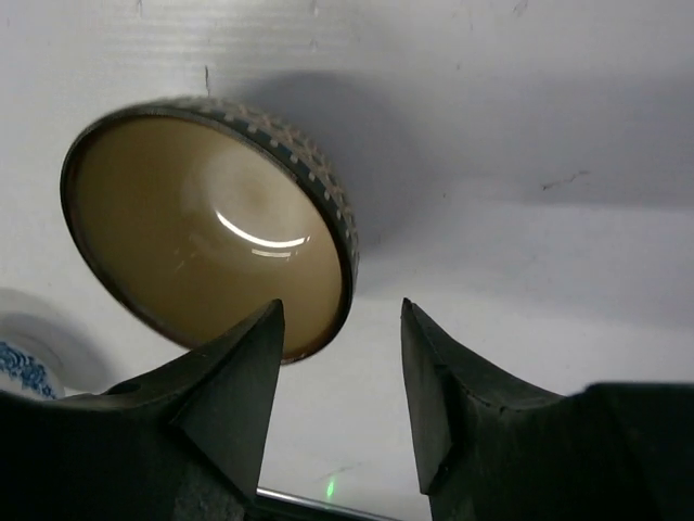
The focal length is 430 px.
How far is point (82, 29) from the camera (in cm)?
17.6
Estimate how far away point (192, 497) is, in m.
0.07
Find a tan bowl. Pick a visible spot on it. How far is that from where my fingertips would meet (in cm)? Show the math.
Where the fingertips would meet: at (340, 311), depth ≈ 14.9 cm
Tan bowl: at (206, 211), depth ≈ 20.3 cm
Forward = object depth − fingertip depth = 20.3 − 14.9 = 5.4 cm
Right of the fingertips ≈ -6.6 cm
Down from the fingertips ≈ -4.1 cm
Total distance = √(forward² + right² + down²) = √(5.4² + (-6.6)² + (-4.1)²) = 9.5 cm
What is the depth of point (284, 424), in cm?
32.6
